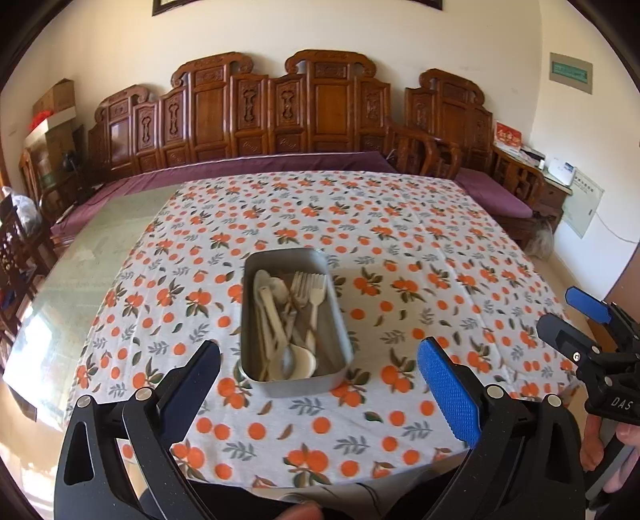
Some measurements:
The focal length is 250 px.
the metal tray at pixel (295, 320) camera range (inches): 13.5
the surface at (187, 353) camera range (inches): 11.7
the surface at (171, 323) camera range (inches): 13.0
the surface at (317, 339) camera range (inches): 12.8
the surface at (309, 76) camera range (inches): 41.7
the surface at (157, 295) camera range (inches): 14.5
